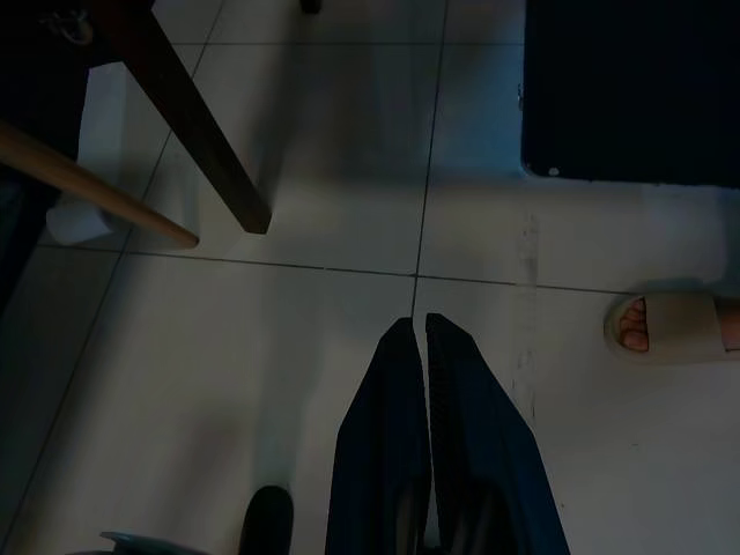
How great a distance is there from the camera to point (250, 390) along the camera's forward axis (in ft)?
2.406

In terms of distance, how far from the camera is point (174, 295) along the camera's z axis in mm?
830

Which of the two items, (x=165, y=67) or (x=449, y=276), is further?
(x=449, y=276)

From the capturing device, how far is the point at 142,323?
82.5 cm

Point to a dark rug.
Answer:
[630,87]

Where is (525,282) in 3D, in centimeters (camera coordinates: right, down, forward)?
(24.0, 1.7, 72.7)

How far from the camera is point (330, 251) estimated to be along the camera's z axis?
0.808 meters

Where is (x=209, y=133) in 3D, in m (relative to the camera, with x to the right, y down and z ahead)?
(-0.214, -0.184, 0.624)

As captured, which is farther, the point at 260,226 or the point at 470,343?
the point at 260,226

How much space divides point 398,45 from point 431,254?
0.480m

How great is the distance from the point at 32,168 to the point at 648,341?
0.807m

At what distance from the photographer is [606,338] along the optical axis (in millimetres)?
668

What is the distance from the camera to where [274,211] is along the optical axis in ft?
2.801

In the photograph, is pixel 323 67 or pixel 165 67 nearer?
pixel 165 67

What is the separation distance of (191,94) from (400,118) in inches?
16.90

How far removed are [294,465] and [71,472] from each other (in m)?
0.395

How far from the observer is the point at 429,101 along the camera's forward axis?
2.943ft

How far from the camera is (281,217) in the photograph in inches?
33.28
